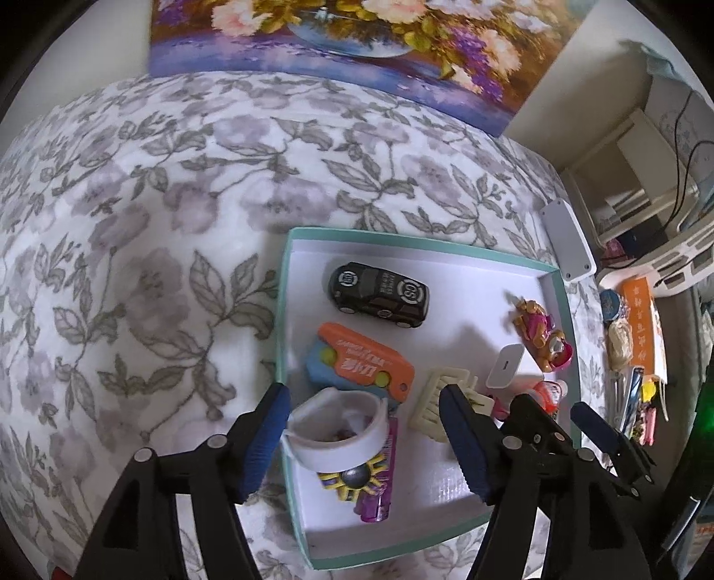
### What distance is there between the spot at pixel column 514, row 294 and the spot at pixel column 487, row 296? Report lengths in centimetres. No need to be exact.
4 cm

### Distance from camera: which is greater, the spot at pixel column 567, row 429 or the spot at pixel column 233, row 387?
the spot at pixel column 567, row 429

### What depth does the camera see the spot at pixel column 492, row 401 at? Report lengths in centimetres. No need to be exact.
16 cm

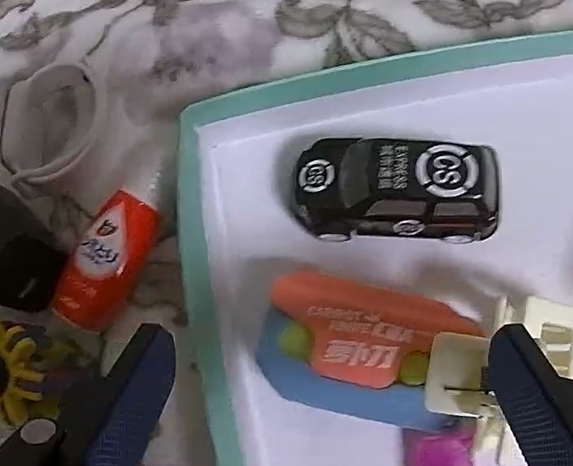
### What distance is there between the spot at pixel column 390, row 225 and the spot at pixel column 32, row 373? Report lengths in centimetres. No need to be exact.
13 cm

### Distance from camera: which is greater, the spot at pixel column 358, row 366 or the spot at pixel column 83, row 332?
the spot at pixel column 83, row 332

### What depth does the camera see the spot at pixel column 377, row 195 at? Report lengths in centimetres. No need to be exact.
15 cm

